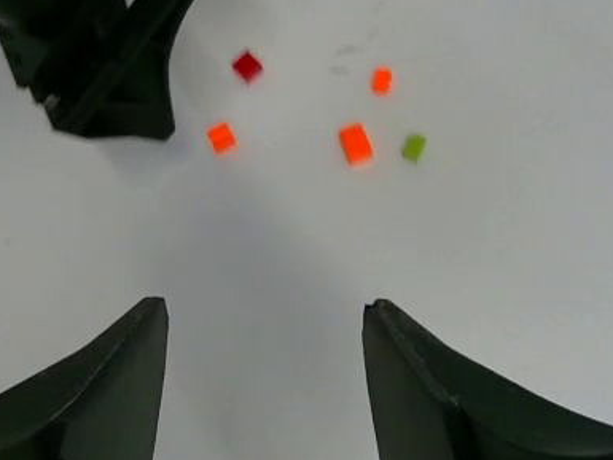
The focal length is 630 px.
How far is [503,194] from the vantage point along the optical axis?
402mm

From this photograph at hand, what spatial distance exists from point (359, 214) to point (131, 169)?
0.16m

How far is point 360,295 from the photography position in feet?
1.30

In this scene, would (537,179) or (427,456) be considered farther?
(537,179)

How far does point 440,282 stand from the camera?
1.289 feet

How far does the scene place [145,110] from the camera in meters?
0.34

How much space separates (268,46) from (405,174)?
0.14 meters

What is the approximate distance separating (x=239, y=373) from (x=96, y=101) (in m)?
0.19

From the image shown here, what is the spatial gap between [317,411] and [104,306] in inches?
6.13

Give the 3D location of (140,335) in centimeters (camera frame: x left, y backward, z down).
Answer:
(3.1, -11.6, 2.0)

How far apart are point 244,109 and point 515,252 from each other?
7.99 inches

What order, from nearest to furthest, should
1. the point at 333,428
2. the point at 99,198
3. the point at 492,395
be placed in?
1. the point at 492,395
2. the point at 333,428
3. the point at 99,198

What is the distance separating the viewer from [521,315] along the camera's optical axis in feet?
1.26

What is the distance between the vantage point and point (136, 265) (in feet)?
1.36

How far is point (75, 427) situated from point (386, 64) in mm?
392

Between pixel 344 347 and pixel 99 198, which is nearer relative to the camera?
pixel 344 347

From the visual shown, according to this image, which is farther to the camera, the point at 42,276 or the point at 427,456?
the point at 42,276

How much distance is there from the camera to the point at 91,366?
9.8cm

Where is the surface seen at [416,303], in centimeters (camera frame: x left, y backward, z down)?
(-6.7, -39.1, 4.5)

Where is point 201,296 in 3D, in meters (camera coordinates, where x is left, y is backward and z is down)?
(0.069, -0.406, 0.043)

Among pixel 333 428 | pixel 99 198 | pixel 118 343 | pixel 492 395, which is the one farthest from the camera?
pixel 99 198

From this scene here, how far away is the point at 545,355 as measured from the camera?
37.6cm

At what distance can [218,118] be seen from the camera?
43.7cm
